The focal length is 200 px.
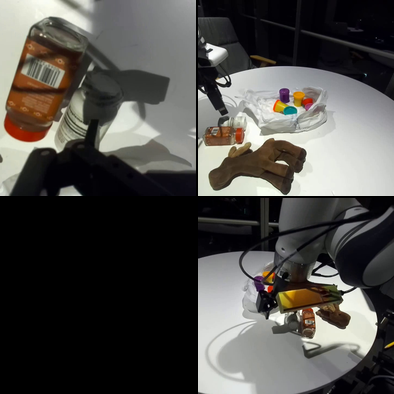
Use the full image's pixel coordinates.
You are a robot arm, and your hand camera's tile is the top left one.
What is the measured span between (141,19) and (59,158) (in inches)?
5.23

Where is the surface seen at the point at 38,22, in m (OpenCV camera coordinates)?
(-0.050, -0.064, 0.176)

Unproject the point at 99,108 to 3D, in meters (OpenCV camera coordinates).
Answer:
(0.002, 0.009, 0.172)

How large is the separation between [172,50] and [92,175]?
14.4 centimetres

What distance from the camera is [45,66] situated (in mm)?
155

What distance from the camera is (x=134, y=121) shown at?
235 mm

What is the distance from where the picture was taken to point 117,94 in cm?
17.6

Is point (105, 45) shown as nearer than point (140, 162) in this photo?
Yes

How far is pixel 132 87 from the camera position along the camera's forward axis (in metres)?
0.210

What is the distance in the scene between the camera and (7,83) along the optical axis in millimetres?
216

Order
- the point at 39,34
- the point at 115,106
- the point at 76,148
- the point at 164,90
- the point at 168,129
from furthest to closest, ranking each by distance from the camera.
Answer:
the point at 168,129, the point at 164,90, the point at 115,106, the point at 39,34, the point at 76,148

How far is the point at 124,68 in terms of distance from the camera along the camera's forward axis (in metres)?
0.199

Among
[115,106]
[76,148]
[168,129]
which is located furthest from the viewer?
[168,129]

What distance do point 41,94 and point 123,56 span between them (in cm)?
8.4

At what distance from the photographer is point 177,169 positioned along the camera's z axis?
261mm

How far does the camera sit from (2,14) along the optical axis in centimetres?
18.0

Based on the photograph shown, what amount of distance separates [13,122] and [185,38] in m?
0.175

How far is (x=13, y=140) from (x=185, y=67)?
221 millimetres

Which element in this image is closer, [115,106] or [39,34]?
[39,34]

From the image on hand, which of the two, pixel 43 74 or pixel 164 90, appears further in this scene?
pixel 164 90

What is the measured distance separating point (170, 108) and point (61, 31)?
5.60 inches

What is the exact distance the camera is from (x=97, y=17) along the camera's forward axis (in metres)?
0.175

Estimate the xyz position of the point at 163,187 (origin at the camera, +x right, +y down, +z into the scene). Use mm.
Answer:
(25, 35, 74)
